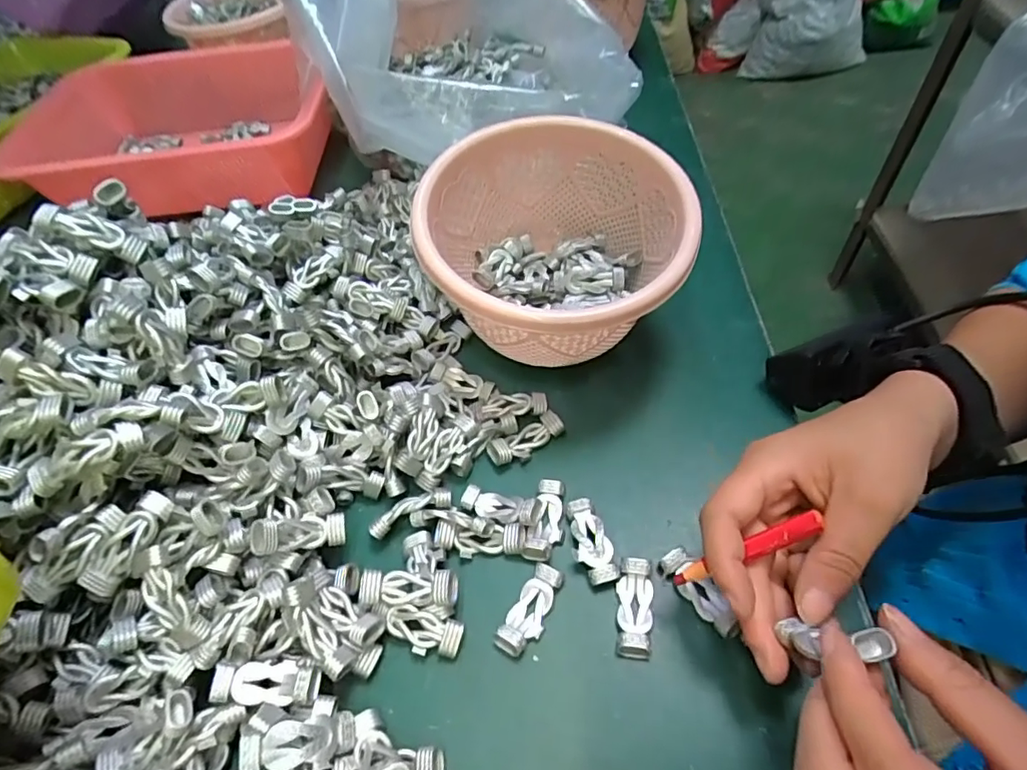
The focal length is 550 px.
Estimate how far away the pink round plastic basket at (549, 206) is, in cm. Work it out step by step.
Opposite edges: (411, 237), (701, 237)
Physical size ≈ 16.8 cm
Apparent size = 701 - 411 = 290 px
Depth = focal length · physical size / apparent size = 550 · 16.8 / 290 = 31.9 cm
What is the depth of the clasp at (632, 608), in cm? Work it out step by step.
Opposite edges: (634, 557), (634, 659)
Physical size ≈ 4.6 cm
Apparent size = 659 - 557 = 102 px
Depth = focal length · physical size / apparent size = 550 · 4.6 / 102 = 24.8 cm
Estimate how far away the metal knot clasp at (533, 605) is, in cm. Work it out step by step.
Opposite edges: (556, 569), (506, 654)
Physical size ≈ 4.5 cm
Apparent size = √((556 - 506)² + (654 - 569)²) = 99 px
Depth = focal length · physical size / apparent size = 550 · 4.5 / 99 = 25.0 cm
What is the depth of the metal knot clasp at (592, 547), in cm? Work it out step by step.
Opposite edges: (578, 498), (604, 584)
Physical size ≈ 4.3 cm
Apparent size = √((604 - 578)² + (584 - 498)²) = 90 px
Depth = focal length · physical size / apparent size = 550 · 4.3 / 90 = 26.3 cm
